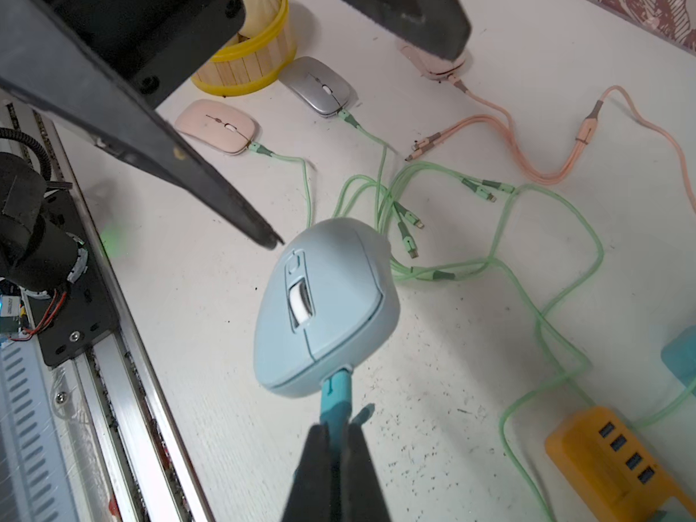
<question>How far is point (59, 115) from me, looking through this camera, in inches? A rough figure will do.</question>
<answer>roughly 3 inches</answer>
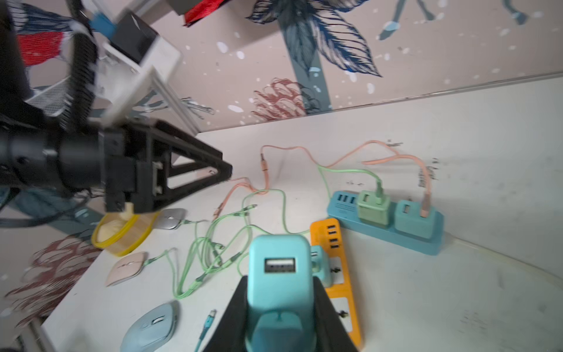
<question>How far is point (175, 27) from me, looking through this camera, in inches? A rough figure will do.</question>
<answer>roughly 24 inches</answer>
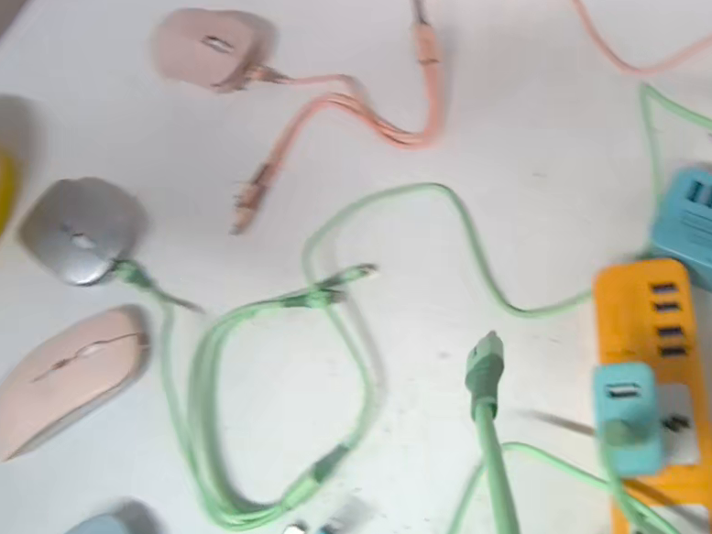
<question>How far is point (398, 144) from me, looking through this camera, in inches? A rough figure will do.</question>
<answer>roughly 17 inches</answer>
